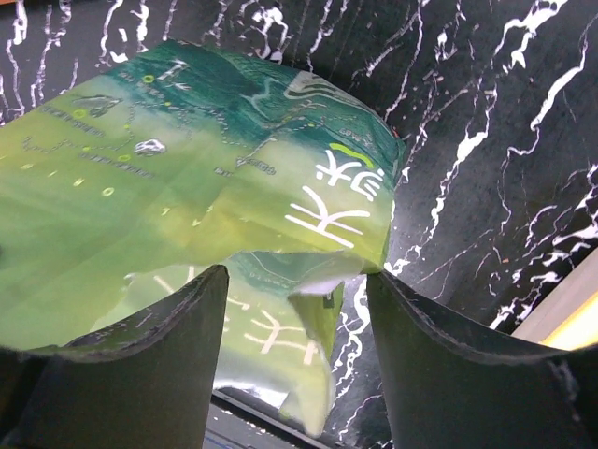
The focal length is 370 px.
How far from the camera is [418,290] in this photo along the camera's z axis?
0.348m

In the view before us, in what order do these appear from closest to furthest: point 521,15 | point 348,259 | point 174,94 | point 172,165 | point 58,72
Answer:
1. point 348,259
2. point 172,165
3. point 174,94
4. point 521,15
5. point 58,72

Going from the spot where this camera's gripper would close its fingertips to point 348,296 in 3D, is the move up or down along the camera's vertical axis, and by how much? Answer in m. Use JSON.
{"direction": "down", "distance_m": 0.049}

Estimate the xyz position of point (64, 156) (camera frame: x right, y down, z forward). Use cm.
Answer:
(-10.3, -3.1, 15.7)

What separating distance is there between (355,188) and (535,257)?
0.237 metres

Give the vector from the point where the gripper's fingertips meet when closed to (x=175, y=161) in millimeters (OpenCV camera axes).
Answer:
(-57, -50, 18)

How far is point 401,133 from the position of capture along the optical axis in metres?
0.305

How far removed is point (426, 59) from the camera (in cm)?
28.3

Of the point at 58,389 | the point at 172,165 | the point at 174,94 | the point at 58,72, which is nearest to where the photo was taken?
the point at 58,389

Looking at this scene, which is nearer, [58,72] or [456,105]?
[456,105]

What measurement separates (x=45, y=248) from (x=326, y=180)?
11.0 cm

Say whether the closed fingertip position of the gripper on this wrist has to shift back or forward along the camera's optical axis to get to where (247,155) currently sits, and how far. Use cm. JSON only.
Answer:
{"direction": "forward", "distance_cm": 2.5}

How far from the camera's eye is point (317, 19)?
291 millimetres

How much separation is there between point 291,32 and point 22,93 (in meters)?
0.291

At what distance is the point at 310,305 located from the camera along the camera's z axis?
0.502ft

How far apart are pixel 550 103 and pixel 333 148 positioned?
20.6 centimetres

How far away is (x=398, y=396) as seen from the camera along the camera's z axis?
0.333ft

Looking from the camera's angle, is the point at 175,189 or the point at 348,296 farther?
the point at 348,296

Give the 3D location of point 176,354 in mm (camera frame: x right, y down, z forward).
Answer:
(-30, 30, 86)

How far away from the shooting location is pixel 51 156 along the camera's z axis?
0.510 ft

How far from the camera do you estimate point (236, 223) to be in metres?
0.139

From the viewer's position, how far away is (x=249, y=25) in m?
0.304

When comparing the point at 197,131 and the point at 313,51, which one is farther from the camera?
the point at 313,51

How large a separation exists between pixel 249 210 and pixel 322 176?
0.039 meters

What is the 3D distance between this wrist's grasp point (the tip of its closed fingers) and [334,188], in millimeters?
41

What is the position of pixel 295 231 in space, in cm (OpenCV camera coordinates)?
(-0.3, 0.1, 13.9)

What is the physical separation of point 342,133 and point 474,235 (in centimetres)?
19.3
